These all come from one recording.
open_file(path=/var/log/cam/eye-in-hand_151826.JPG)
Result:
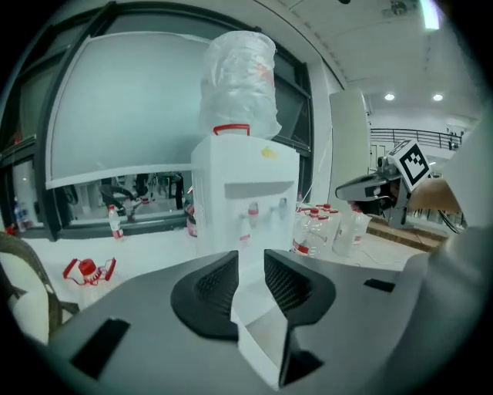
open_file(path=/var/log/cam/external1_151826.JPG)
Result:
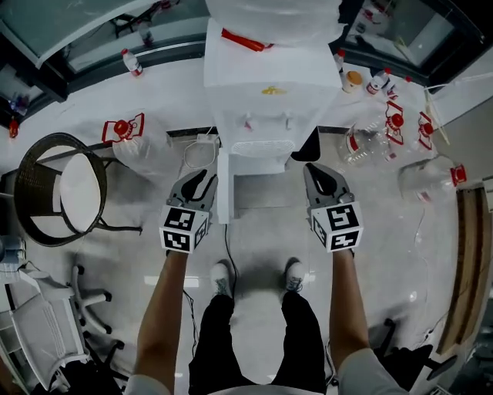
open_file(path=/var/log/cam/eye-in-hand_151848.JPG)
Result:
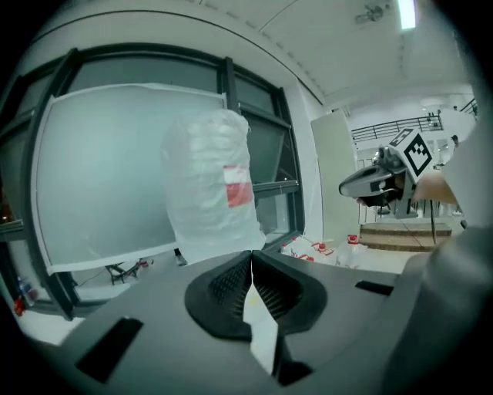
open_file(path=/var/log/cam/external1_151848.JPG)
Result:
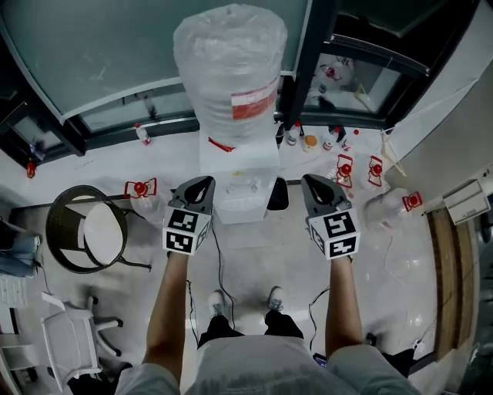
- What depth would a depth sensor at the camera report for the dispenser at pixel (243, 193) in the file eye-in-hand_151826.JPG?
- 28.6 cm.
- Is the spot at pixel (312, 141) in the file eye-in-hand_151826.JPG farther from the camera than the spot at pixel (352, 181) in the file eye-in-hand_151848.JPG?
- Yes.
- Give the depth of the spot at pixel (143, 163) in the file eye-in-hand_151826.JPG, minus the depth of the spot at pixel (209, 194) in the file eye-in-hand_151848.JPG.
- 31.3 cm.
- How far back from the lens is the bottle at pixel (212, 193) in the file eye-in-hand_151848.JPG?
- 26.1 cm.
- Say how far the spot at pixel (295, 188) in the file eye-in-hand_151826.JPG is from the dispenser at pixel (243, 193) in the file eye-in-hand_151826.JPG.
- 20.1 cm.
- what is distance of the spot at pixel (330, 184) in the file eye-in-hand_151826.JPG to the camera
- 121.1 cm.
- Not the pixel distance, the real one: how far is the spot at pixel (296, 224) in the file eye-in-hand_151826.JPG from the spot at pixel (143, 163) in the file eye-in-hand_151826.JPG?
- 118.0 cm.
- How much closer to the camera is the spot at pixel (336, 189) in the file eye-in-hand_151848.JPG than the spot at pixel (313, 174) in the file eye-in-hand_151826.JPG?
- 29.3 cm.
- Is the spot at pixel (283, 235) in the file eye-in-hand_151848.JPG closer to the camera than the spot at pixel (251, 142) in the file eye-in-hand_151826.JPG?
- No.
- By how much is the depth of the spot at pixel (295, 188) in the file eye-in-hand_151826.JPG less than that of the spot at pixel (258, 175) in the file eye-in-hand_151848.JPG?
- 97.9 cm.
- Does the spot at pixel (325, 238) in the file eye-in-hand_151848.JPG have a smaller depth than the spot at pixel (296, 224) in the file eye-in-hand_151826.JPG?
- No.
